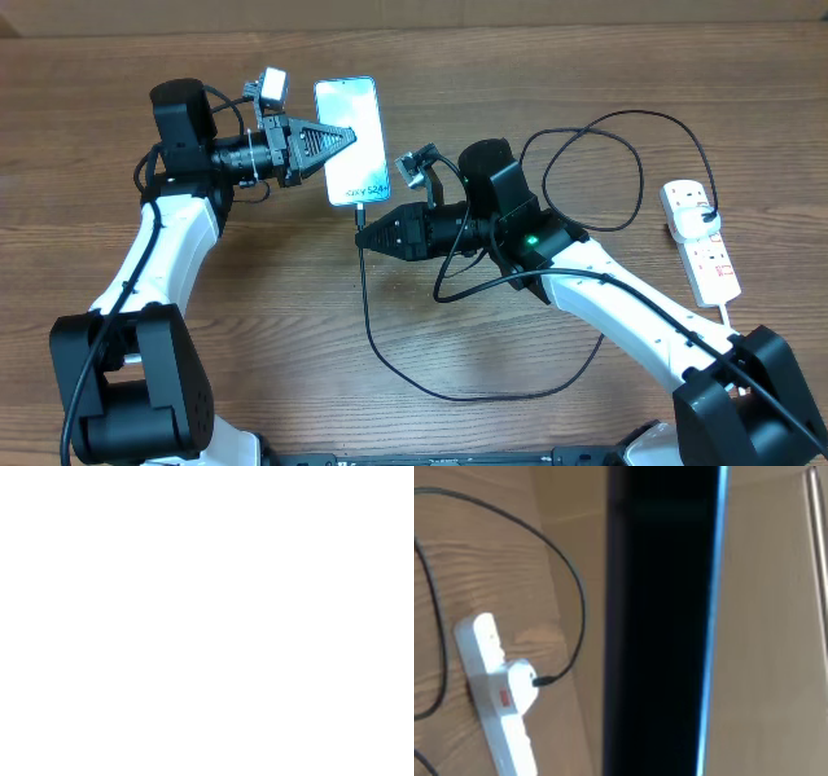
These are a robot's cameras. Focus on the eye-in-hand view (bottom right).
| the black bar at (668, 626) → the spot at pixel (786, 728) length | 100 cm |
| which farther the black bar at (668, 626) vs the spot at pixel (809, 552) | the spot at pixel (809, 552) |
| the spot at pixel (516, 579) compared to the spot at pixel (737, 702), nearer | the spot at pixel (516, 579) |
